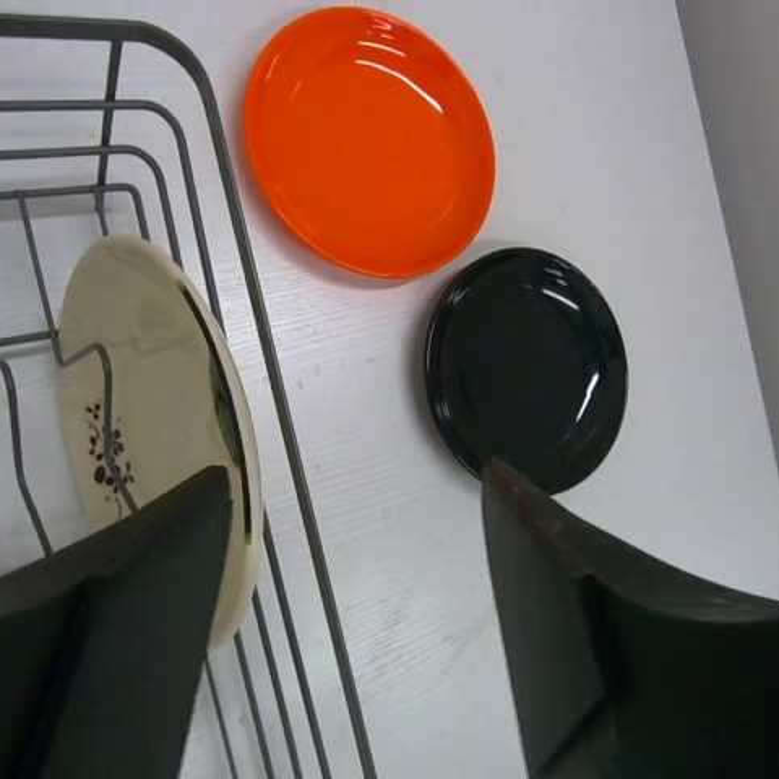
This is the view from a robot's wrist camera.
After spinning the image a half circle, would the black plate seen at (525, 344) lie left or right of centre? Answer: left
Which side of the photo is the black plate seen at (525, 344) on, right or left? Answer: right
